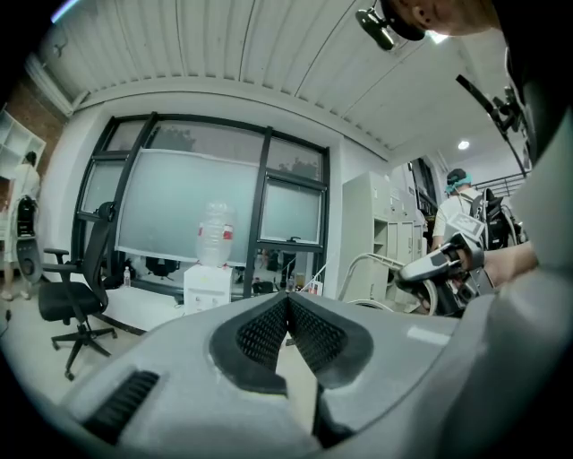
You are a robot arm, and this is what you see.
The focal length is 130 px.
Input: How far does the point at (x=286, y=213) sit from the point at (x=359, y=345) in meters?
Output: Approximately 1.67m
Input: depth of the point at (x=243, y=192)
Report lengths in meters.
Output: Approximately 1.54m
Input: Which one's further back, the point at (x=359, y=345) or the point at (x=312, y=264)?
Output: The point at (x=312, y=264)
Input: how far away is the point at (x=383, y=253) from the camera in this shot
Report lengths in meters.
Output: Approximately 1.23m
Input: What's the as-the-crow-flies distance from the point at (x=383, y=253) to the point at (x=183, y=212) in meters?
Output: Approximately 2.23m
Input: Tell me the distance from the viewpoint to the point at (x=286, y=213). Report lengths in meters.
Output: Approximately 1.69m
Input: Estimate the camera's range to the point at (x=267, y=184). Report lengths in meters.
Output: Approximately 1.63m
